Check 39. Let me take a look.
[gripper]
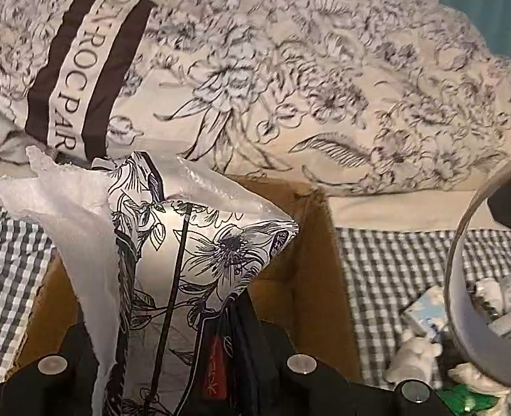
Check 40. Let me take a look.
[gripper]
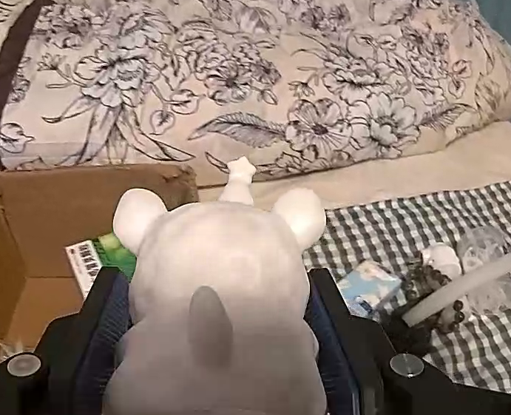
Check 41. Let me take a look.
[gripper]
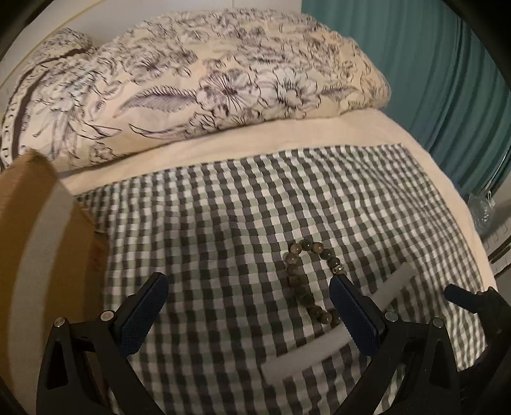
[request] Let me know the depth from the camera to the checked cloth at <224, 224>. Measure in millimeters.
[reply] 215
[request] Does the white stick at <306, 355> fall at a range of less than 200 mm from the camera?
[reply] Yes.
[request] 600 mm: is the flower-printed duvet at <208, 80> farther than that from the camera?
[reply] No.
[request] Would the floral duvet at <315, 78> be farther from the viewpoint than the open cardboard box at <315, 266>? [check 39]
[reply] Yes.
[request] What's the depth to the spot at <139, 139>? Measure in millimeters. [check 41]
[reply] 264
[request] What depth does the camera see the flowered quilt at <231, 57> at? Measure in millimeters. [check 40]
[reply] 637
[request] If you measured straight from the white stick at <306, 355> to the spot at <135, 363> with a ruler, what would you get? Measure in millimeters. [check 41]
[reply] 158
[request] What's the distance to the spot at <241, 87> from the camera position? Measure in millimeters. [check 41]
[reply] 267
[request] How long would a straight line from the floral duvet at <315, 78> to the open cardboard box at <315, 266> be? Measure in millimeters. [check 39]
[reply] 330
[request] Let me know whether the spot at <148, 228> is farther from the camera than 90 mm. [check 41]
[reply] Yes.
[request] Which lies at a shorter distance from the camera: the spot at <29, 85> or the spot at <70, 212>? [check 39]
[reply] spot at <70, 212>
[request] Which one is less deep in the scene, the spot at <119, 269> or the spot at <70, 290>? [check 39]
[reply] spot at <119, 269>
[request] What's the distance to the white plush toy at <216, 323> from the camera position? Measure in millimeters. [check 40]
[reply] 85
